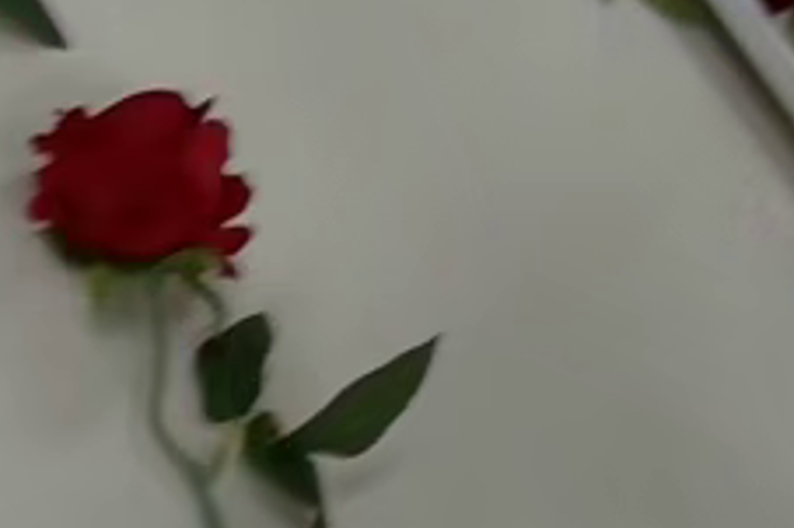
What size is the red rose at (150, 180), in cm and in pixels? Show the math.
Actual size ≈ 7.9 cm
Edge pixels: (36, 180), (243, 180)
Size in pixels = 243 - 36 = 207 px
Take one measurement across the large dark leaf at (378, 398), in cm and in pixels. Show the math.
Actual size ≈ 6.2 cm
Edge pixels: (316, 454), (437, 347)
Size in pixels = √((437 - 316)² + (454 - 347)²) = 162 px
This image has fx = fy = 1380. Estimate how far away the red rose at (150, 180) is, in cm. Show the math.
Depth = focal length × actual size / size in pixels = 1380 × 7.9 / 207 = 52.7 cm
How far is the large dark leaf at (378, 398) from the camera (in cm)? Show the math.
Depth = focal length × actual size / size in pixels = 1380 × 6.2 / 162 = 52.8 cm
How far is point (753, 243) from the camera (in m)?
0.830
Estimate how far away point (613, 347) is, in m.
0.699
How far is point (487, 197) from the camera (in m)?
0.695
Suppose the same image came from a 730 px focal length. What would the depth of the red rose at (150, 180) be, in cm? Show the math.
Depth = focal length × actual size / size in pixels = 730 × 7.9 / 207 = 27.9 cm
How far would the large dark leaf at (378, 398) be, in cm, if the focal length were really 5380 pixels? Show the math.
Depth = focal length × actual size / size in pixels = 5380 × 6.2 / 162 = 205.9 cm
